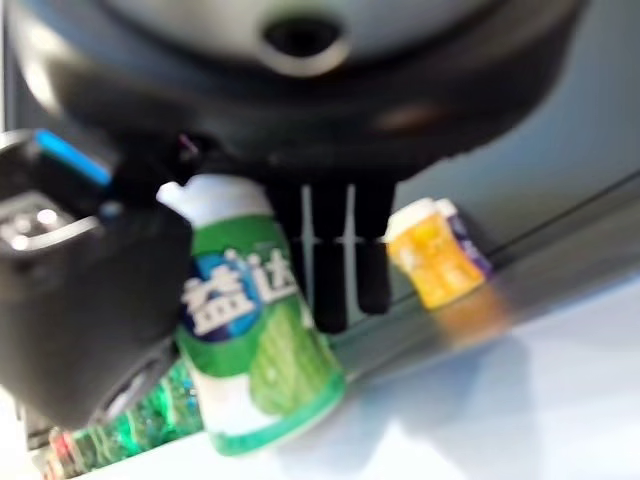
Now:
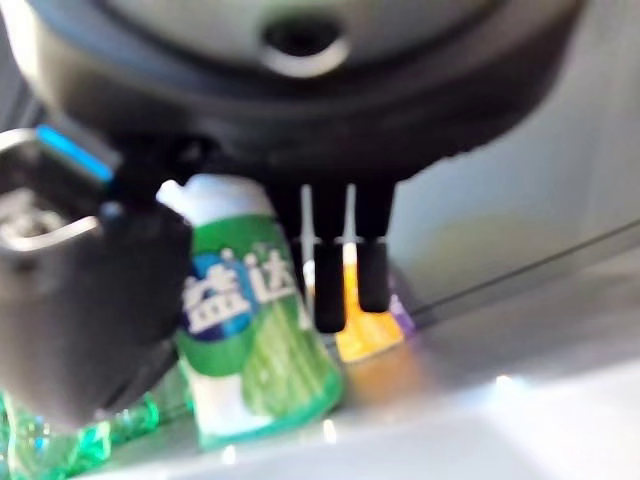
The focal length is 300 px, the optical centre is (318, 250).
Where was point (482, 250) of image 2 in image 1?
[557, 182]
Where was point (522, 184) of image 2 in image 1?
[595, 106]
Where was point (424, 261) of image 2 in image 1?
[494, 204]
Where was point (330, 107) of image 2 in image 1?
on the gripper
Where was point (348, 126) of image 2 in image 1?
on the gripper
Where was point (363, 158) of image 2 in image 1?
on the gripper
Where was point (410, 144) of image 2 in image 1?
on the gripper
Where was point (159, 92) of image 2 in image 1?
on the gripper
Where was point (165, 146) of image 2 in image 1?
on the gripper
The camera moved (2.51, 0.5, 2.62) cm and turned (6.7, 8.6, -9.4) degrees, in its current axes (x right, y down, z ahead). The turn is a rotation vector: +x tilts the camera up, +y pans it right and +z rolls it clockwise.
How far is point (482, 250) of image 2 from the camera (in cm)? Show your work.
Match in image 1: (557, 182)
Lens distortion: small
Corrected for the turn = (557, 182) rotated by (-6.7, -8.6, 9.4) degrees = (493, 255)
Shift in x = 493 - 482 = 11 px
Pixels from centre = 493 - 318 = 175 px
Depth = (focal length * move right - pixels from centre * move ahead) / shift = (300 * 2.51 - 175 * 2.62) / 11 = (753 - 458.5) / 11 = 294.5 / 11 = 26.8 cm
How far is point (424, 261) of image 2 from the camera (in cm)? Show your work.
Match in image 1: (494, 204)
Lens distortion: small
Corrected for the turn = (494, 204) rotated by (-6.7, -8.6, 9.4) degrees = (439, 265)
Shift in x = 439 - 424 = 15 px
Pixels from centre = 439 - 318 = 121 px
Depth = (focal length * move right - pixels from centre * move ahead) / shift = (300 * 2.51 - 121 * 2.62) / 15 = (753 - 317.02) / 15 = 435.98 / 15 = 29.1 cm
